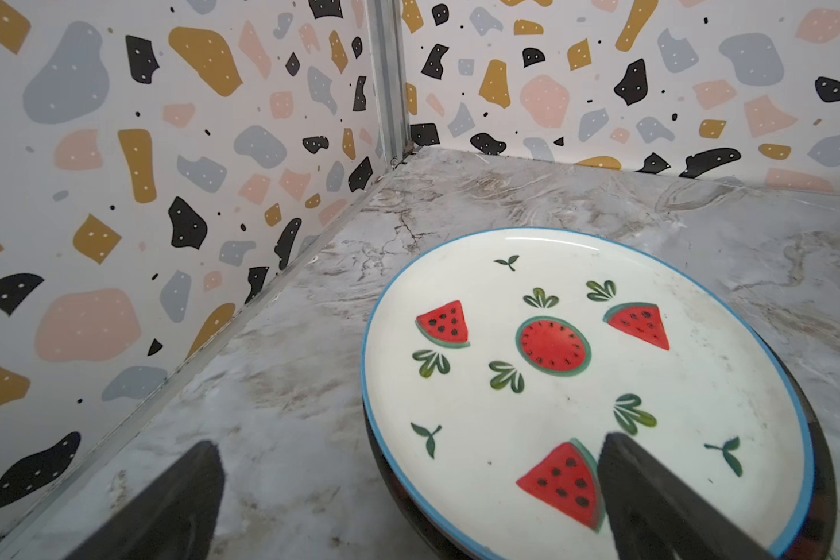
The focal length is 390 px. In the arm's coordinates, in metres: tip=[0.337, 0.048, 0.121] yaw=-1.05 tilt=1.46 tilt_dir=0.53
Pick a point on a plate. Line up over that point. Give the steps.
Plate: pixel (540, 340)
Where the gripper would land: below the picture
Error right in the picture ≈ 0.071 m
Error up in the picture ≈ 0.107 m
Picture right, in the arm's axes = (cos(yaw), sin(yaw)) = (cos(-1.05), sin(-1.05)) = (0.498, -0.867)
Picture up, in the arm's axes = (-sin(yaw), cos(yaw)) = (0.867, 0.498)
Move = error right * picture right + error up * picture up = 0.071 * (0.498, -0.867) + 0.107 * (0.867, 0.498) = (0.128, -0.008) m
New position = tip + move = (0.337, 0.048) + (0.128, -0.008) = (0.465, 0.040) m
Length of the move = sqrt(0.128^2 + (-0.008)^2) = 0.128 m
Already lined up (within 0.02 m)? 0.128 >= 0.02, so no
